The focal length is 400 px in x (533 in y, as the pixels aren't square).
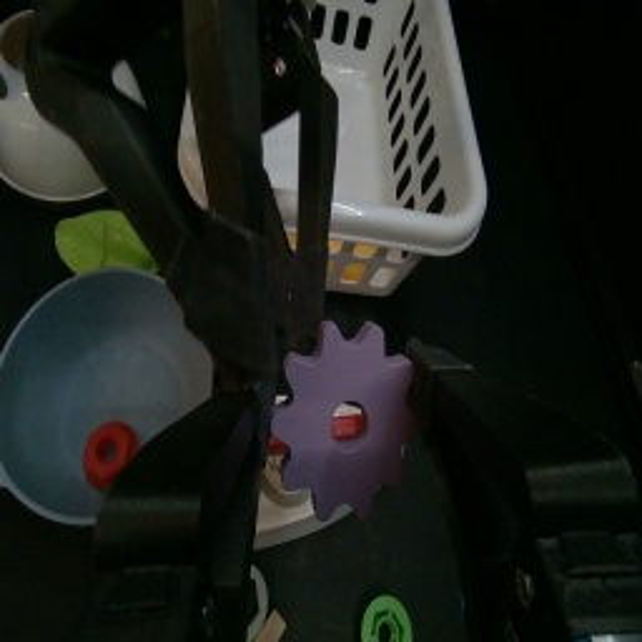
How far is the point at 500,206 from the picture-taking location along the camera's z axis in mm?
435

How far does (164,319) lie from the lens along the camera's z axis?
0.28m

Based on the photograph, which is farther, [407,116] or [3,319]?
[407,116]

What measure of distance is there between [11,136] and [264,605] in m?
0.35

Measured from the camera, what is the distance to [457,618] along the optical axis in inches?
10.55

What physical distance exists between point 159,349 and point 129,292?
3.7cm

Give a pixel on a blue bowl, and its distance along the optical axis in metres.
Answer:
[101,377], 0.270 metres

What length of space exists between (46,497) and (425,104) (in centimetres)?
34.6

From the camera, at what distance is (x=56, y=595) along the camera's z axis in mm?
232

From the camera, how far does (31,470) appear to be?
219 mm

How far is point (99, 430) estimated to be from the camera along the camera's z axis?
0.25 metres

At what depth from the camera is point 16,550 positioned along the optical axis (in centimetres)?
23.5

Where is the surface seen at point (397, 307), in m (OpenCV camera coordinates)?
(0.066, -0.008, 0.352)

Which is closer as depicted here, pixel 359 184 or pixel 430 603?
pixel 430 603

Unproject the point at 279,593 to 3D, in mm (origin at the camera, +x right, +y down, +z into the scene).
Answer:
(-28, 131, 250)

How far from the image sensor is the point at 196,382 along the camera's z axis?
10.92 inches

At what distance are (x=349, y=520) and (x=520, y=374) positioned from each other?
0.628 ft

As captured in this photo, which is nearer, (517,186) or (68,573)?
(68,573)

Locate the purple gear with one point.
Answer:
(344, 422)

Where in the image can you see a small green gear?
(379,618)
